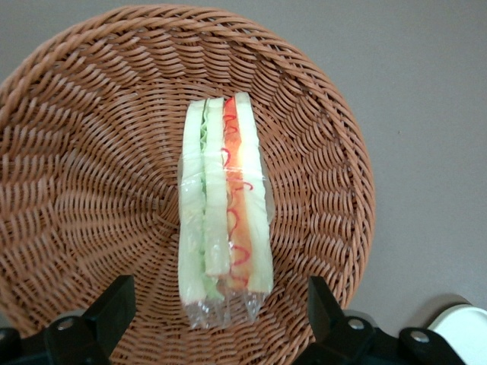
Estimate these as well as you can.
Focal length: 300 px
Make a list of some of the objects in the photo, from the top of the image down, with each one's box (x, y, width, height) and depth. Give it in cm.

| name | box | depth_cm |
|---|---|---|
| brown wicker basket | [0, 5, 374, 359] | 23.9 |
| wrapped sandwich | [178, 93, 95, 235] | 15.1 |
| white round object | [428, 304, 59, 61] | 29.6 |

